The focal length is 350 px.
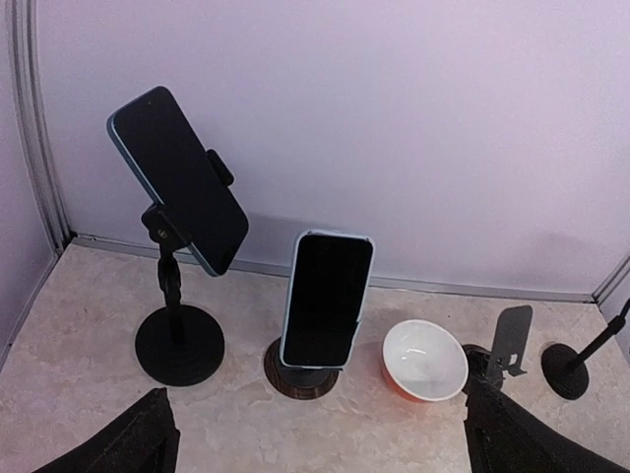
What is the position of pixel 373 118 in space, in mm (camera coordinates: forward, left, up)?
(404, -70, 144)

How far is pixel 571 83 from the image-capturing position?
358 millimetres

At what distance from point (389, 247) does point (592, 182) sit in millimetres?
388

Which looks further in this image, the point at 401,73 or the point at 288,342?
the point at 401,73

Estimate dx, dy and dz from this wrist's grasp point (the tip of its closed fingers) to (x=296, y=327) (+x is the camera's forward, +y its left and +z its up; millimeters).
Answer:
(238, 20, -37)

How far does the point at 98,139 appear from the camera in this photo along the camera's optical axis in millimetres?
396

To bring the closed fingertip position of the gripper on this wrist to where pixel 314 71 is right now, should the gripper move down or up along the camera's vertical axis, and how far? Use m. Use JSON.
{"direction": "up", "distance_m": 0.238}

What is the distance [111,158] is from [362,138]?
34.2 centimetres

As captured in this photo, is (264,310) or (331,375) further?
(264,310)

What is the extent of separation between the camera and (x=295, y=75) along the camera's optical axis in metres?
0.366

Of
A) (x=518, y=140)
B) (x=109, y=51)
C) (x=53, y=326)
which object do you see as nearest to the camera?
(x=109, y=51)

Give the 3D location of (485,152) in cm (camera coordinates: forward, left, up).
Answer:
(43.4, -23.5, 11.8)

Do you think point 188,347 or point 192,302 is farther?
point 192,302

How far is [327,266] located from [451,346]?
0.232 meters

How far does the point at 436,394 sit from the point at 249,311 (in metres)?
0.267

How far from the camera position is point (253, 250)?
0.536 meters

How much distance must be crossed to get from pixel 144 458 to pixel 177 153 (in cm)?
21.1

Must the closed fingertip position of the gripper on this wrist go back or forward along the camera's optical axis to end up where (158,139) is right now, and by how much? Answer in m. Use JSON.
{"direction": "forward", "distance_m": 0.126}

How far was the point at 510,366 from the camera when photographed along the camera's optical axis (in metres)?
0.398

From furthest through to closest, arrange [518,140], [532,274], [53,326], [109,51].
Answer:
[532,274] → [518,140] → [53,326] → [109,51]

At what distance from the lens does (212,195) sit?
26.7cm

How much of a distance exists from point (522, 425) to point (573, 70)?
49.7cm

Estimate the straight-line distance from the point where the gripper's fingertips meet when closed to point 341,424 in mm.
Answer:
318

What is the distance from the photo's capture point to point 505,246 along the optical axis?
0.554 metres

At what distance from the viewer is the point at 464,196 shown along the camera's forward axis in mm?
482

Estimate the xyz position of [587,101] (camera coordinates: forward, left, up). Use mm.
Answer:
(374, -397, 198)

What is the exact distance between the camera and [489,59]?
349 mm
